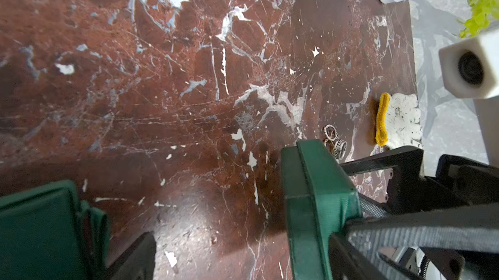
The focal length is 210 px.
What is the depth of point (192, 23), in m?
0.141
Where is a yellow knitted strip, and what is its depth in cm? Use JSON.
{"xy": [382, 120], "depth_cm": 31.5}
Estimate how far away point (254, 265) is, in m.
0.165
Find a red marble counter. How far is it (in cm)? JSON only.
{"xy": [174, 72], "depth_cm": 13.2}
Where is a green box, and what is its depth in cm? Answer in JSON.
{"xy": [316, 199], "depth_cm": 10.2}
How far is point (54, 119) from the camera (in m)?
0.096
